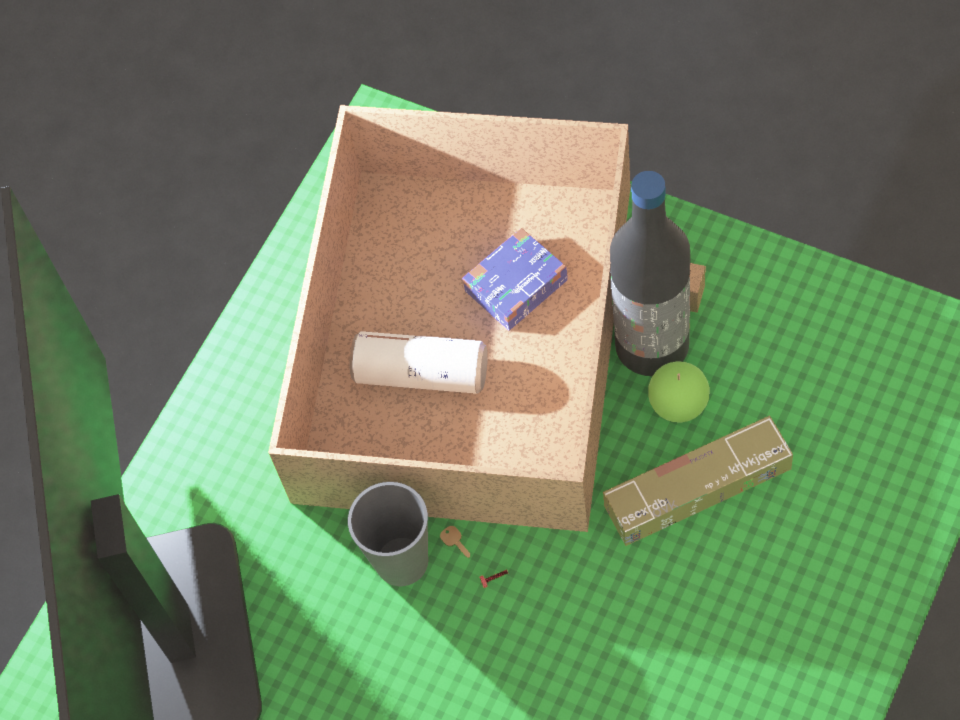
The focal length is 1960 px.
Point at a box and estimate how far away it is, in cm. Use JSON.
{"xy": [697, 480], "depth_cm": 190.1}
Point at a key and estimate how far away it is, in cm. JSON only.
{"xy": [453, 539], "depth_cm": 193.2}
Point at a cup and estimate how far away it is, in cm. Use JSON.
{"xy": [390, 530], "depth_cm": 192.0}
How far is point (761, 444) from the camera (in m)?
1.913
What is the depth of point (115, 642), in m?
1.654
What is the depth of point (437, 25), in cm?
328.3
